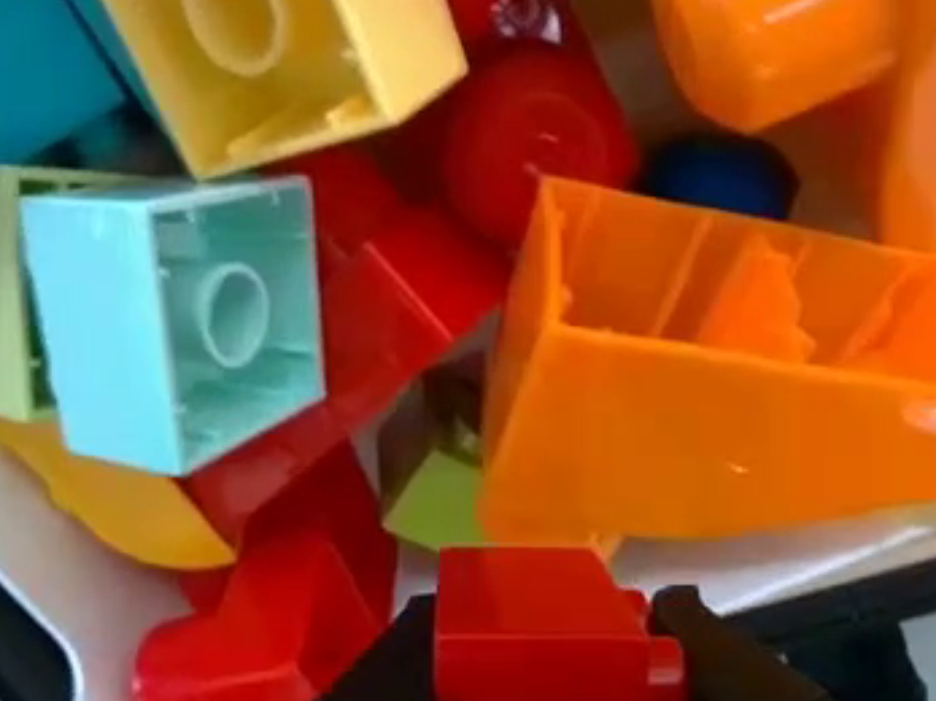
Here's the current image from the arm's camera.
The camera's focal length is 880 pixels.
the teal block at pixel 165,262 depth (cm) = 10
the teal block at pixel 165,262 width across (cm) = 4
